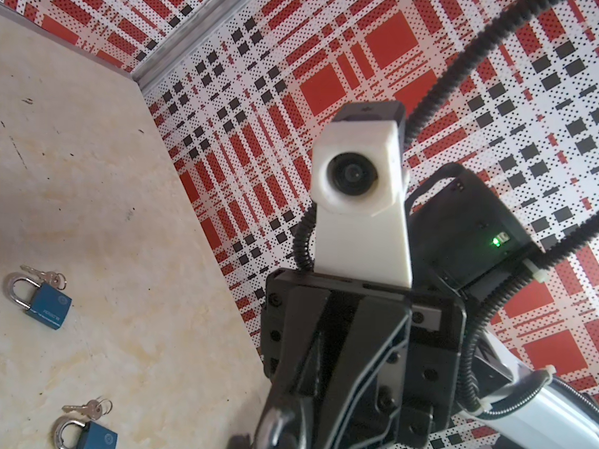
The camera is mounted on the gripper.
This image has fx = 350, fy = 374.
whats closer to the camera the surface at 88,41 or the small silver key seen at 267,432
the small silver key seen at 267,432
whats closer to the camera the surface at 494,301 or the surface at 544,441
the surface at 494,301
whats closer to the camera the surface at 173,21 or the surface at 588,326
the surface at 588,326
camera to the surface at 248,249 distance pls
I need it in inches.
approximately 30.6 inches
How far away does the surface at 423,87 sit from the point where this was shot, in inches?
approximately 26.8 inches
